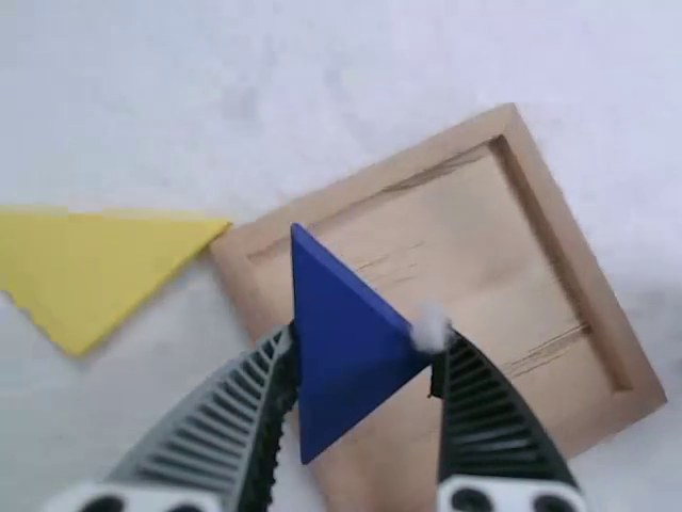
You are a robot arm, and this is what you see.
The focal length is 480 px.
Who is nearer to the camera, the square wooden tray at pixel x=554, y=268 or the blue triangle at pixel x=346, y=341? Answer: blue triangle
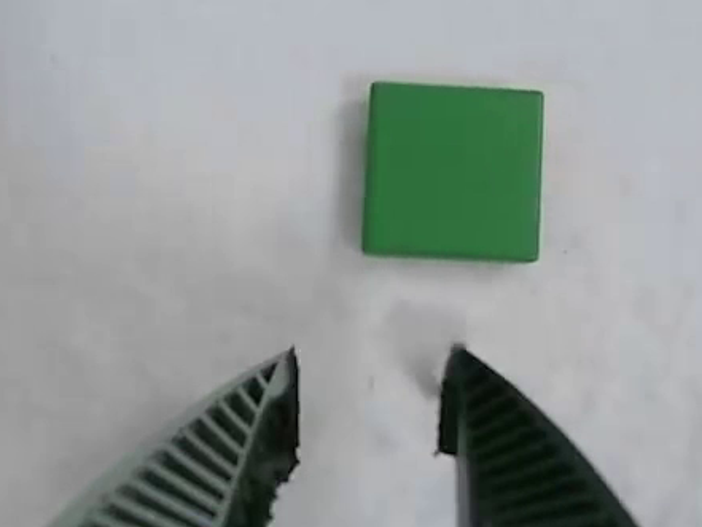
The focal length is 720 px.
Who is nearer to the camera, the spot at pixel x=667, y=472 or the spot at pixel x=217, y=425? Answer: spot at pixel x=217, y=425
